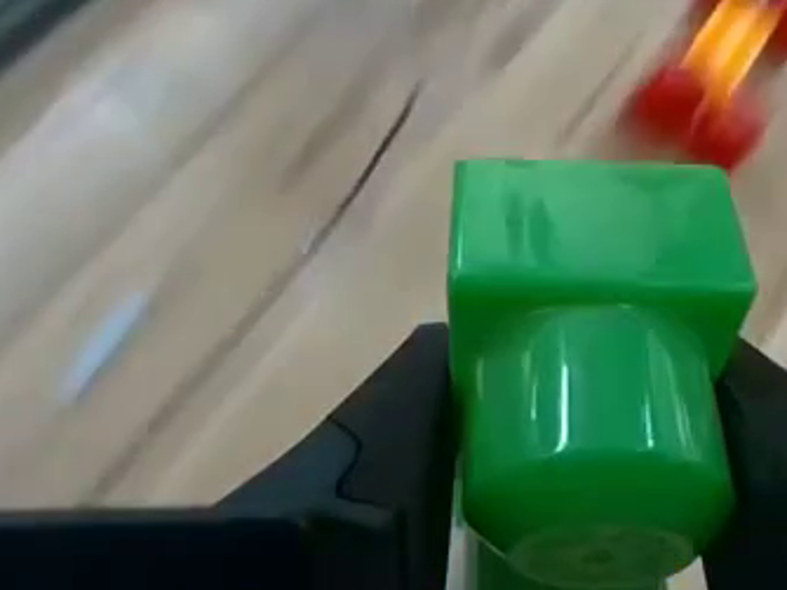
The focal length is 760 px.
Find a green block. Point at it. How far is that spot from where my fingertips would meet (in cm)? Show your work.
Where the fingertips would meet: at (561, 365), depth ≈ 11.0 cm
Green block: at (604, 287), depth ≈ 8.1 cm
Forward = object depth - fingertip depth = 8.1 - 11.0 = -2.9 cm
Right of the fingertips ≈ 0.2 cm
Down from the fingertips ≈ -1.3 cm
Total distance = √(forward² + right² + down²) = √((-2.9)² + 0.2² + (-1.3)²) = 3.2 cm
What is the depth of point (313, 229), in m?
0.338
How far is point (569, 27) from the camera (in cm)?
40.8
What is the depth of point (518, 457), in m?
0.074
